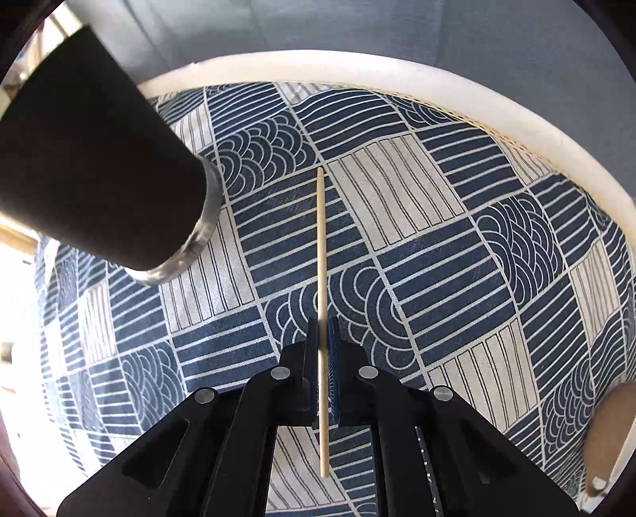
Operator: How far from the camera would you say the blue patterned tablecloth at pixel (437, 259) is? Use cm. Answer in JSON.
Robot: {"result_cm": 12.6}
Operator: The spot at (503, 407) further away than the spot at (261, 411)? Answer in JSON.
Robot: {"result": true}
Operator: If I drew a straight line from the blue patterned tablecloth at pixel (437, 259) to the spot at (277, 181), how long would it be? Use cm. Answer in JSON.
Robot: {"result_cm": 11.1}
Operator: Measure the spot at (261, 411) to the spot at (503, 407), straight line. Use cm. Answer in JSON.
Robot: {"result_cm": 14.0}
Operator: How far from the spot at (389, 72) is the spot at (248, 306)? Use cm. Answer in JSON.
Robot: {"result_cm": 24.2}
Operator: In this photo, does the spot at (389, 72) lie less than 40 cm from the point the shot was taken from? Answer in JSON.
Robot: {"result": true}
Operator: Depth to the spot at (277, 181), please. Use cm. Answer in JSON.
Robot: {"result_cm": 15.5}
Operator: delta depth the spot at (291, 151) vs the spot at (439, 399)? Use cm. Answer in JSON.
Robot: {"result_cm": 9.7}
